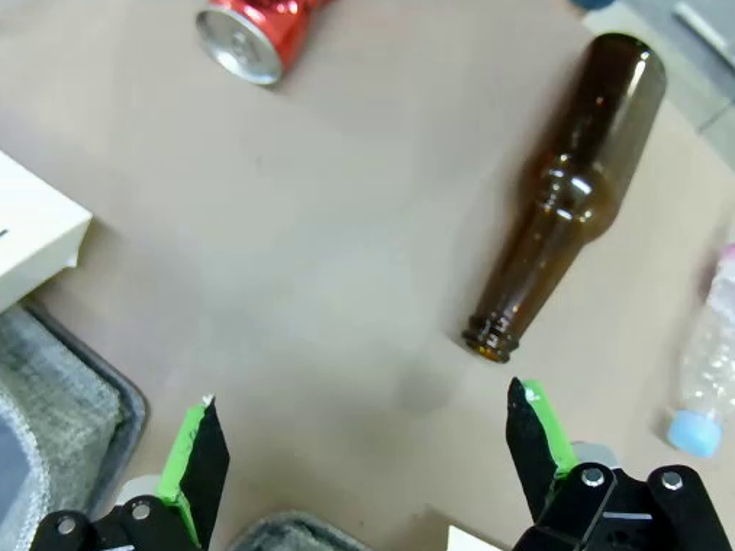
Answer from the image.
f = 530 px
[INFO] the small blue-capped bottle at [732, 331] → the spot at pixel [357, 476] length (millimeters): 225
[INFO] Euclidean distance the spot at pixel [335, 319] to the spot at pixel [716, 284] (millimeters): 227
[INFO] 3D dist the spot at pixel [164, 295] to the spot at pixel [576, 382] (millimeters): 219
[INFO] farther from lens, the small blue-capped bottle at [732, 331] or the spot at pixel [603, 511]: small blue-capped bottle at [732, 331]
